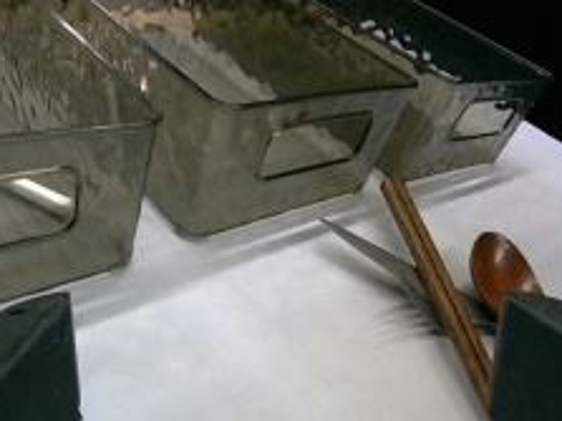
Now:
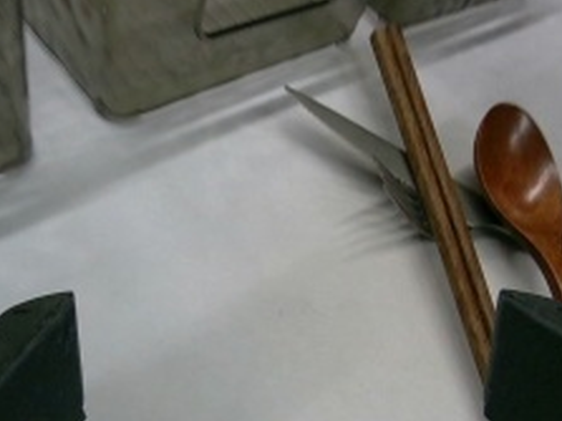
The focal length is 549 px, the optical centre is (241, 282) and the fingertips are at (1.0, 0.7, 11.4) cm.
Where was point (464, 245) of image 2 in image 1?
[471, 335]
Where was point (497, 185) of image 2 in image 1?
[492, 293]
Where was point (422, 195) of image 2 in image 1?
[433, 298]
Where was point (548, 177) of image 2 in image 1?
[531, 286]
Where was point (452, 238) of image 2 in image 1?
[460, 329]
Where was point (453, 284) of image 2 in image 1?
[465, 364]
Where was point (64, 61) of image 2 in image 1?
[152, 196]
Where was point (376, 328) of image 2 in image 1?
[407, 398]
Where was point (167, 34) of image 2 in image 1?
[236, 177]
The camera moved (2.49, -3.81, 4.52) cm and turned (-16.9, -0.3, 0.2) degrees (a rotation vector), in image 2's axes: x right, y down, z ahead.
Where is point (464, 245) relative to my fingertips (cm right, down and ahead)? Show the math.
Same point in image 1: (471, 335)
Lens distortion: small
Without the rotation = (471, 335) rotated by (16.9, 0.3, -0.2) degrees = (478, 171)
Disparity in y = 171 − 245 = -74 px
Pixels from centre = 171 − 282 = -111 px
Depth = (focal length × move down − pixels from centre × move ahead) ÷ disparity = (549 × (-3.81) − (-111) × 4.52) ÷ (-74) = (-2091.69 − (-501.72)) ÷ (-74) = -1589.97 ÷ (-74) = 21.5 cm
Right of the camera = (x − centre x) × depth ÷ focal length = (464 − 241) × 21.5 ÷ 549 = 8.7 cm
Down from the camera = (y − centre y) × depth ÷ focal length = (245 − 282) × 21.5 ÷ 549 = -1.4 cm
From the fingertips = (right, down, depth) − fingertips = (8.7, -1.4, 21.5) − (1.0, 0.7, 11.4) = (7.7, -2.1, 10.1) cm
Would closing now pinch that exact spot? no
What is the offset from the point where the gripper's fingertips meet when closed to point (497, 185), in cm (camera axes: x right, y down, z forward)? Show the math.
Same point in image 1: (492, 293)
Lens distortion: small
Without the rotation = (492, 293) rotated by (16.9, 0.3, -0.2) degrees = (505, 126)
Disparity in y = 126 − 185 = -59 px
Pixels from centre = 126 − 282 = -156 px
Depth = (focal length × move down − pixels from centre × move ahead) ÷ disparity = (549 × (-3.81) − (-156) × 4.52) ÷ (-59) = (-2091.69 − (-705.12)) ÷ (-59) = -1386.57 ÷ (-59) = 23.5 cm
Right of the camera = (x − centre x) × depth ÷ focal length = (497 − 241) × 23.5 ÷ 549 = 11.0 cm
Down from the camera = (y − centre y) × depth ÷ focal length = (185 − 282) × 23.5 ÷ 549 = -4.2 cm
From the fingertips = (right, down, depth) − fingertips = (11.0, -4.2, 23.5) − (1.0, 0.7, 11.4) = (10.0, -4.9, 12.1) cm
Would closing now pinch that exact spot? no
